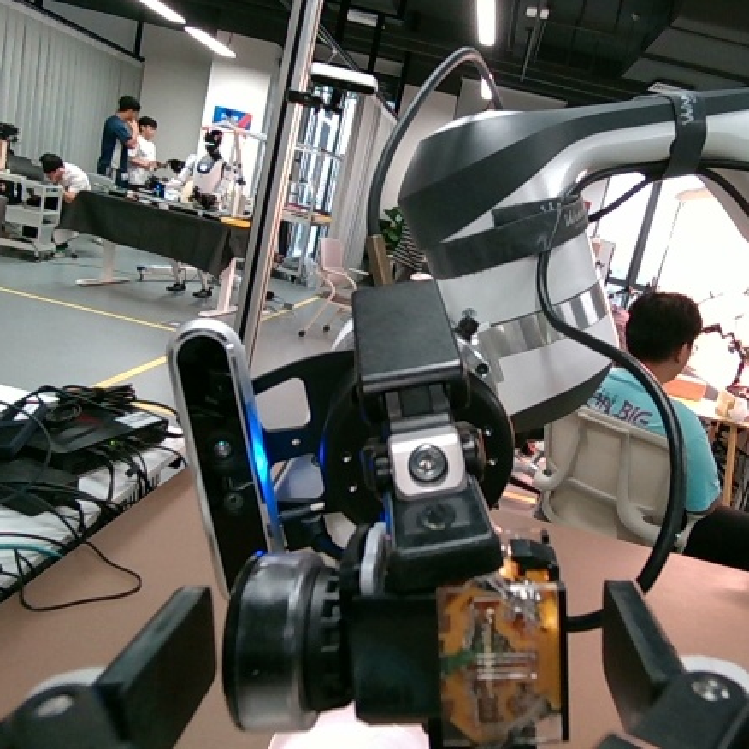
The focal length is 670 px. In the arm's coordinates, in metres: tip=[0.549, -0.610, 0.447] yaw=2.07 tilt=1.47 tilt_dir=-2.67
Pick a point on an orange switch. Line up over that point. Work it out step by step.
Orange switch: pixel (498, 655)
Spot straight below the gripper: (411, 596)
Gap right in the picture ≈ 0.023 m
Gap up in the picture ≈ -0.010 m
Picture right, in the arm's axes = (cos(yaw), sin(yaw)) = (cos(2.07), sin(2.07)) = (-0.479, 0.878)
Picture up, in the arm's axes = (-sin(yaw), cos(yaw)) = (-0.878, -0.479)
Move = gap right × picture right + gap up × picture up = 0.023 × (-0.479, 0.878) + (-0.010) × (-0.878, -0.479) = (-0.002, 0.025) m
New position = tip + move = (0.549, -0.610) + (-0.002, 0.025) = (0.547, -0.585) m
Distance to move = √((-0.002)² + 0.025²) = 0.025 m
Lined up before the move (within 0.02 m)? 0.025 ≥ 0.02, so no
